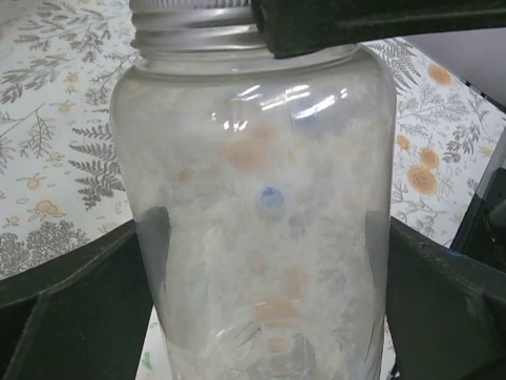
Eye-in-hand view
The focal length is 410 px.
Sideways move to line up with the silver cap, please.
=> left by 11 mm
